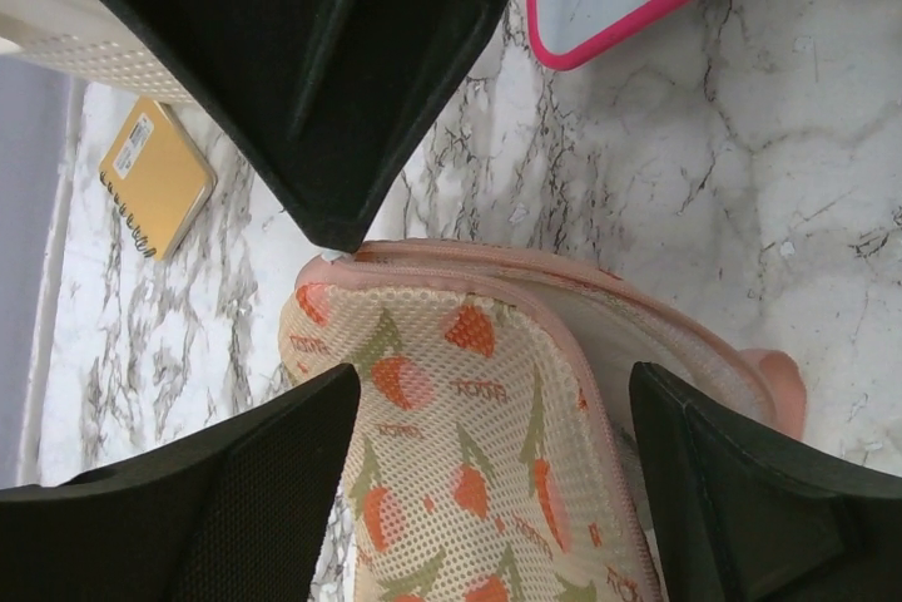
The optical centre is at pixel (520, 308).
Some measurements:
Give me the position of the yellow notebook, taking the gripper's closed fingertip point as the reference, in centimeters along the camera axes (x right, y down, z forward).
-25.8, -11.7, 24.2
